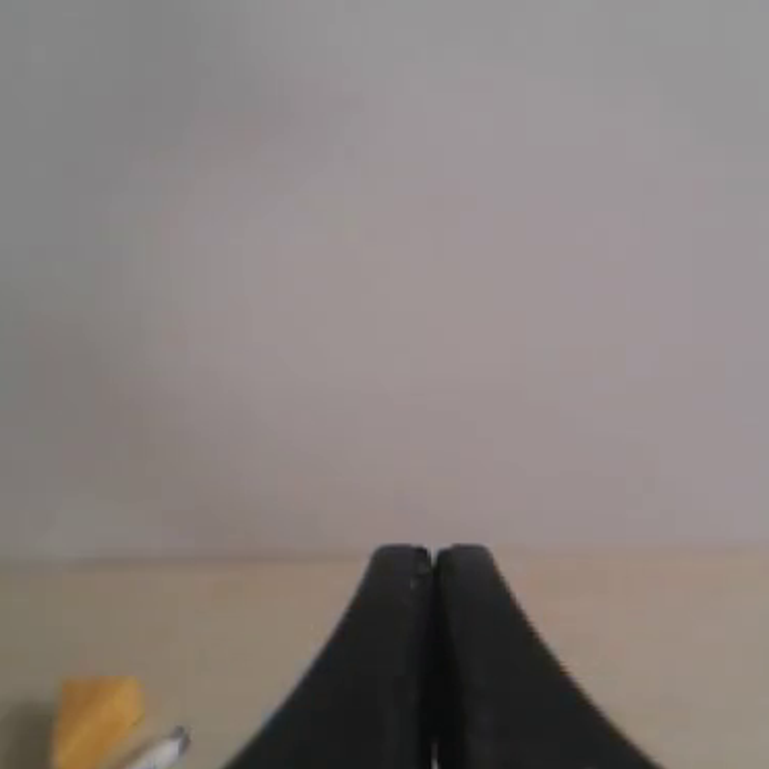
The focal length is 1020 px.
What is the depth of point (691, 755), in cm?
58.7
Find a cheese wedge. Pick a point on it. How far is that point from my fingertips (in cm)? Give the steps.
Where the fingertips would meet: pixel (436, 625), depth: about 12.0 cm
Cheese wedge: pixel (102, 709), depth: about 61.7 cm
Ahead = object depth - fingertip depth = 61.7 - 12.0 = 49.7 cm
Right of the fingertips: about -19.4 cm
Down from the fingertips: about 18.9 cm
Distance = sqrt(ahead^2 + right^2 + down^2) = sqrt(49.7^2 + (-19.4)^2 + 18.9^2) = 56.6 cm
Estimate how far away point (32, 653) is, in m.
0.704
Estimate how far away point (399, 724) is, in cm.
7.9
